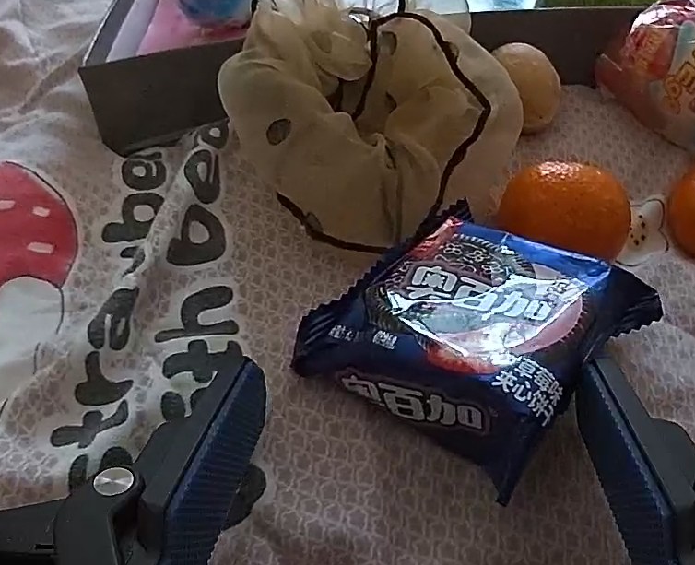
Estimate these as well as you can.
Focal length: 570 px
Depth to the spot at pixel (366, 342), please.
Approx. 122mm
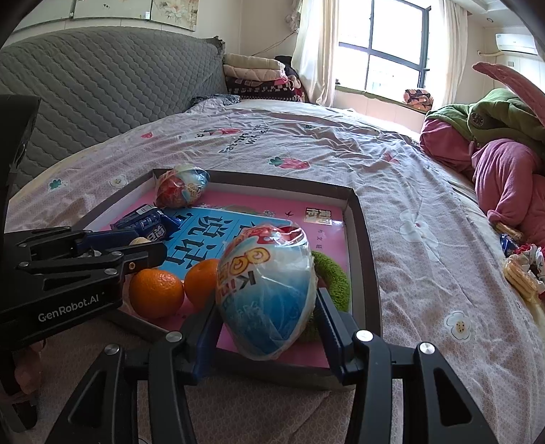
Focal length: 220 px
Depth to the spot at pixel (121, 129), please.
Approx. 716mm
